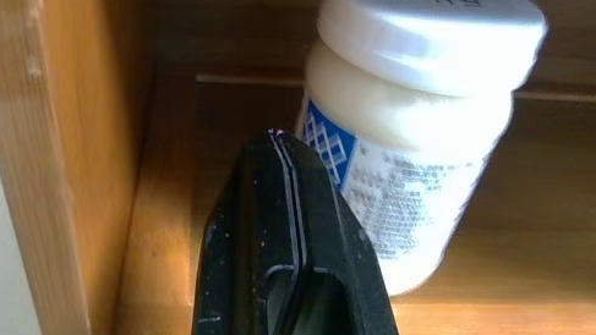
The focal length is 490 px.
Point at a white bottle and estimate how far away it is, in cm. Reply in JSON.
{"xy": [424, 50], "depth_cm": 11.2}
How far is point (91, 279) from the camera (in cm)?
9.3
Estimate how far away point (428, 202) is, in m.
0.132
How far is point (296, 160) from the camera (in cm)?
8.8
